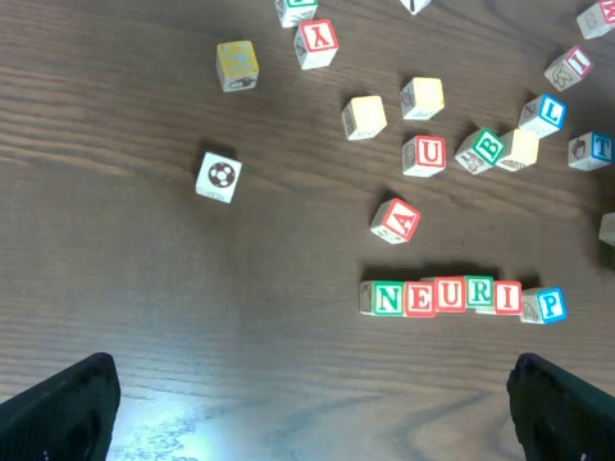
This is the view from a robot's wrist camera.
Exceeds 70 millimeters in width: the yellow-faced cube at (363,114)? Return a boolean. false
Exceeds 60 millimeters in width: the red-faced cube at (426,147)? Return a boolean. false
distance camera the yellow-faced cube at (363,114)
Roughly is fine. 375 millimeters from the camera.
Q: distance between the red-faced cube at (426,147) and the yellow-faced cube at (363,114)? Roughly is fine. Around 67 millimeters.
